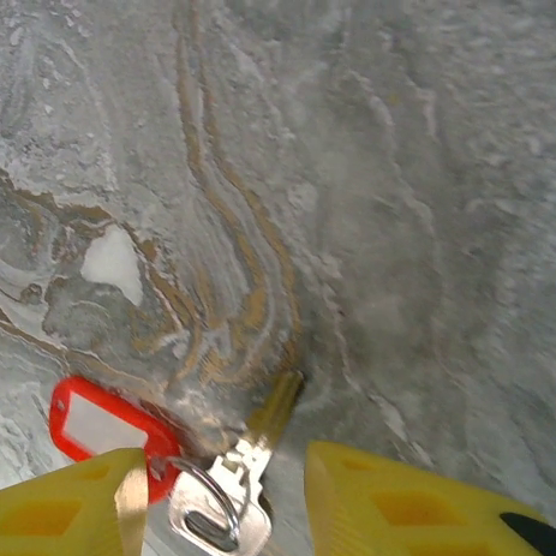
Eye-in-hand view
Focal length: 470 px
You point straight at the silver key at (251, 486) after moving 0.6 centimeters right and 1.7 centimeters down.
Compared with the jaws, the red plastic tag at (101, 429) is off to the left.
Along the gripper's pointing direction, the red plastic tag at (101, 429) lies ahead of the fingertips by 3.2 centimeters.
